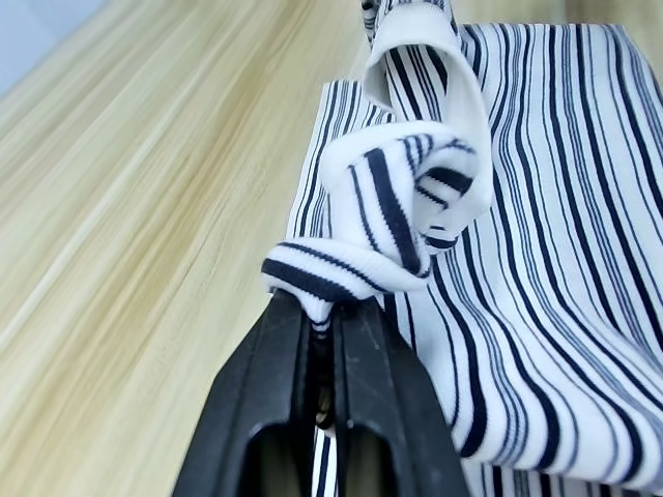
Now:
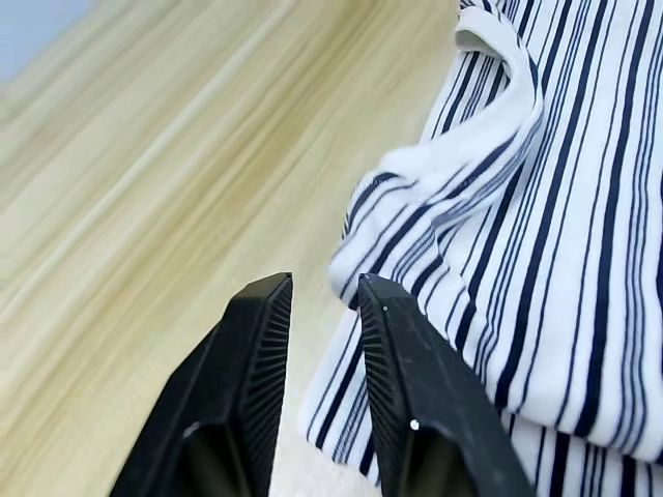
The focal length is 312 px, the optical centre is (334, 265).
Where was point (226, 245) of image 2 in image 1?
[133, 358]
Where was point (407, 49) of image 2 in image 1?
[271, 155]
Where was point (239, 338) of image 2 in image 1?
on the gripper
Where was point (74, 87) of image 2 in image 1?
out of view
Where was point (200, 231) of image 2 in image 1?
[106, 348]
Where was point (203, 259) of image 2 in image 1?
[112, 376]
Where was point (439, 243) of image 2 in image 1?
moved
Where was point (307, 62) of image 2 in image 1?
[191, 172]
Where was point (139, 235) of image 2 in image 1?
[46, 364]
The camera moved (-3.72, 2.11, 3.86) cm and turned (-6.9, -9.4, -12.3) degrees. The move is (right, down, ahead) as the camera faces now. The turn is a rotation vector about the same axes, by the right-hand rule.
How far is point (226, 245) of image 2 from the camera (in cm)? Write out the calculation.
In image 1: (133, 358)
Lens distortion: small
Without the rotation = (133, 358) rotated by (6.9, 9.4, 12.3) degrees = (192, 278)
Disparity in x = 192 - 226 = -34 px
Pixels from centre = 192 - 334 = -142 px
Depth = (focal length × move right - pixels from centre × move ahead) / disparity = (312 × (-3.72) - (-142) × 3.86) / (-34) = (-1160.64 - (-548.12)) / (-34) = -612.52 / (-34) = 18.0 cm
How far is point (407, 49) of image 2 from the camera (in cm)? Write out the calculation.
In image 1: (271, 155)
Lens distortion: small
Without the rotation = (271, 155) rotated by (6.9, 9.4, 12.3) degrees = (351, 107)
Disparity in y = 107 - 49 = 58 px
Pixels from centre = 107 - 265 = -158 px
Depth = (focal length × move down - pixels from centre × move ahead) / disparity = (312 × 2.11 - (-158) × 3.86) / 58 = (658.32 - (-609.88)) / 58 = 1268.2 / 58 = 21.9 cm
